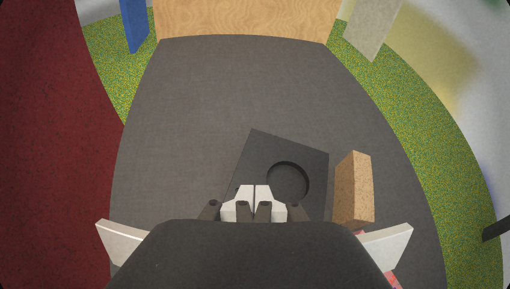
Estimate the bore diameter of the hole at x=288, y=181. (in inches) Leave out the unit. 2.0
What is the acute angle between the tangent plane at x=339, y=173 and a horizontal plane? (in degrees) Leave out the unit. 90
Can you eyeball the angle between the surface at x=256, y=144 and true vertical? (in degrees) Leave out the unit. 90
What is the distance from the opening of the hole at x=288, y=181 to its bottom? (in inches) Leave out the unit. 0.4
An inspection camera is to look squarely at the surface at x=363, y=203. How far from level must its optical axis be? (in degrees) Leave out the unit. 90
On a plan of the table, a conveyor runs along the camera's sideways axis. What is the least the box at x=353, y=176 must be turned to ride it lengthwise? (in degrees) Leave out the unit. 75
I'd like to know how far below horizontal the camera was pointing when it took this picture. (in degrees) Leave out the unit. 55
